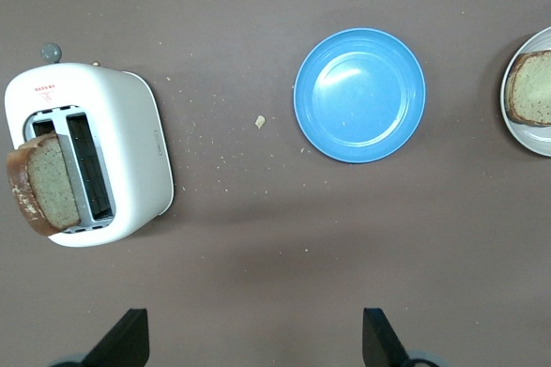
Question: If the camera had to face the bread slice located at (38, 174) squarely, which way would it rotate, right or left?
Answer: left

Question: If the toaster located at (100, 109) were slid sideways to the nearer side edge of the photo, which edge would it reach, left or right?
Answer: left

